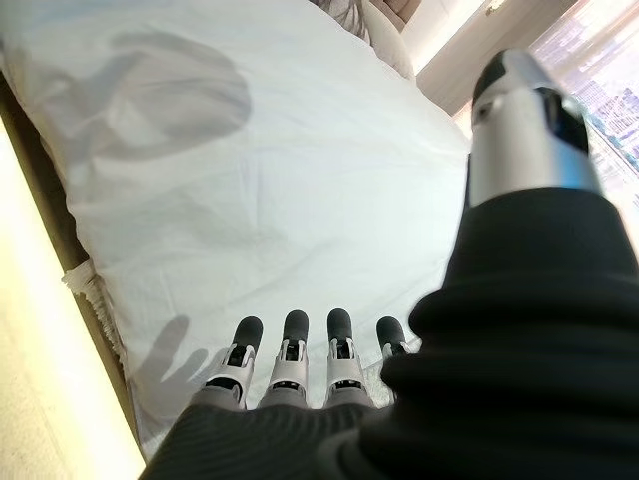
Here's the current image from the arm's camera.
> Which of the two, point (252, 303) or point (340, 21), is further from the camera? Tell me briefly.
Point (340, 21) is farther.
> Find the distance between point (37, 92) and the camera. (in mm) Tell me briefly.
I'd say 296 mm.
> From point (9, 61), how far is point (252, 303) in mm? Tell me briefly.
Somewhere around 342 mm.
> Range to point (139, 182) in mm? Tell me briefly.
The camera is 302 mm from point (139, 182).
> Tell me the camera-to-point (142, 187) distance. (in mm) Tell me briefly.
Approximately 302 mm.
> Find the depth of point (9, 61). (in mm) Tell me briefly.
That's 300 mm.
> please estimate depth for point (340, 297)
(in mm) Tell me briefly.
310 mm from the camera.
